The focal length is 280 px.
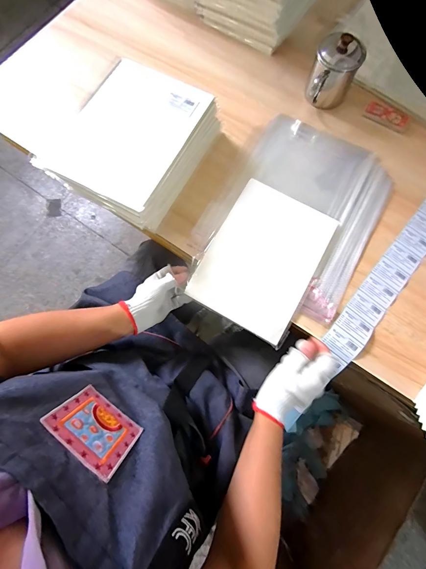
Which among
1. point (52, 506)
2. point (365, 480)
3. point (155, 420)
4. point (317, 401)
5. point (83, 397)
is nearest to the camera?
point (52, 506)

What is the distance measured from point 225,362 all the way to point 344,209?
15.05 inches

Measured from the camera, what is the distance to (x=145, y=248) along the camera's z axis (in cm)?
63.7

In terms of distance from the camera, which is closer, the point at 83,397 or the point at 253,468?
the point at 83,397

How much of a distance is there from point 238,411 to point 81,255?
119.6 cm

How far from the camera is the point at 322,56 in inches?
21.03

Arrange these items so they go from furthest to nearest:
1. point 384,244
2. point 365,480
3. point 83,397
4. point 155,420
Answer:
point 365,480, point 384,244, point 155,420, point 83,397

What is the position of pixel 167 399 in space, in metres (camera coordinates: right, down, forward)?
(-0.070, 0.175, 0.430)

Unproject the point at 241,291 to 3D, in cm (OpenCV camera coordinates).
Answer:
(5.1, 1.3, 51.3)

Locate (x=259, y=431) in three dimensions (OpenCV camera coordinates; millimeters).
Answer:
(69, 216, 412)

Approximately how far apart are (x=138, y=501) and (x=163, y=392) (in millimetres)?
195

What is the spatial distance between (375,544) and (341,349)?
0.652m

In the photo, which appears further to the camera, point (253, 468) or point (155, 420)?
point (253, 468)

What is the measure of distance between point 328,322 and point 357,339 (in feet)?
0.179

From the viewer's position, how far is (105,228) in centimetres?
144.3

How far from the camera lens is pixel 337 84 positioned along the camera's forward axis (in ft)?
1.874

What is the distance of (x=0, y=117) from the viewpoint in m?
0.665

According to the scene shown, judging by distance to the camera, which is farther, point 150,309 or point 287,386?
point 150,309

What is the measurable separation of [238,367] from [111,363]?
0.792 feet

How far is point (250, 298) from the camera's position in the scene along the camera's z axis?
1.670ft

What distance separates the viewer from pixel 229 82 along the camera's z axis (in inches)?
24.93

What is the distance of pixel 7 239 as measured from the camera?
1388mm

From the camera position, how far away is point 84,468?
9.43 inches
